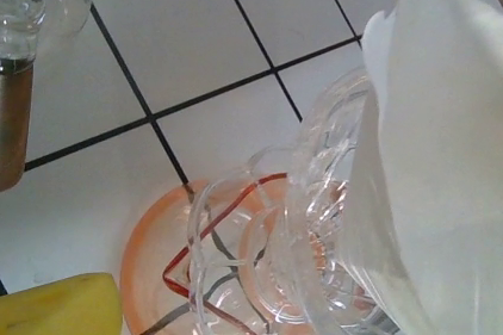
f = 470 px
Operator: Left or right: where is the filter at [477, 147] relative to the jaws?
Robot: Right
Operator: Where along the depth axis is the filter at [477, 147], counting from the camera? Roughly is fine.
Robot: ~5 in
